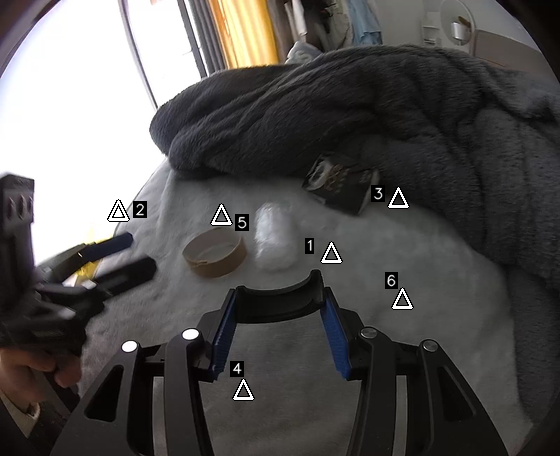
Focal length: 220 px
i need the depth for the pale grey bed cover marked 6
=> roughly 14.0 centimeters
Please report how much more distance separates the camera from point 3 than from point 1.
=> roughly 3.4 centimeters
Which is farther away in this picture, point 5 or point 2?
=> point 2
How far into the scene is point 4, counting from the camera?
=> roughly 11.3 centimeters
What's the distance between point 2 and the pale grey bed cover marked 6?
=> roughly 164.6 centimeters
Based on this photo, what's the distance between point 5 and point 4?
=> roughly 18.9 centimeters
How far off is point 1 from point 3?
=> roughly 11.2 centimeters
